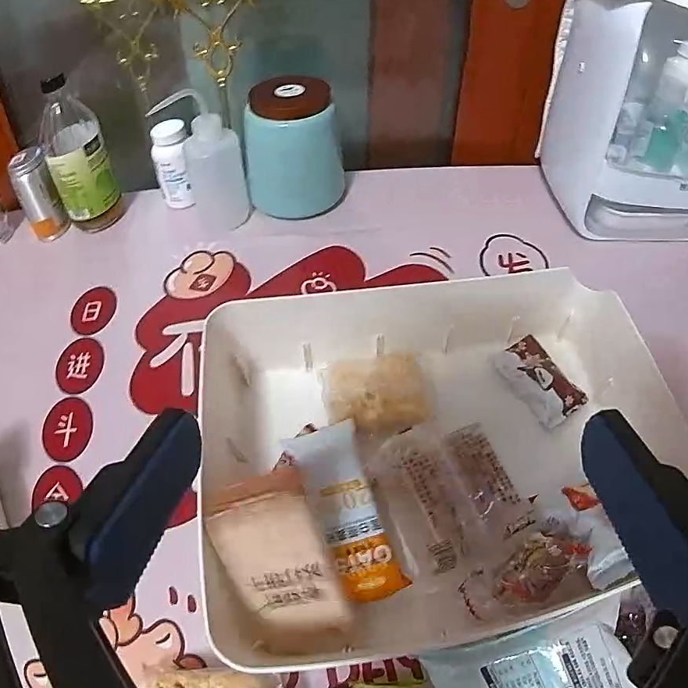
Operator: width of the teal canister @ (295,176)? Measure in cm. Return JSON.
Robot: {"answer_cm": 9.8}
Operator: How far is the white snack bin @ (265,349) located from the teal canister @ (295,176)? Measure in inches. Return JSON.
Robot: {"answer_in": 7.9}
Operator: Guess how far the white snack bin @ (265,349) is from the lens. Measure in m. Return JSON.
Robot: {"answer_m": 0.370}
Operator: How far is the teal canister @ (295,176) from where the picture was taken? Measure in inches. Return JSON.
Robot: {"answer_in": 19.2}
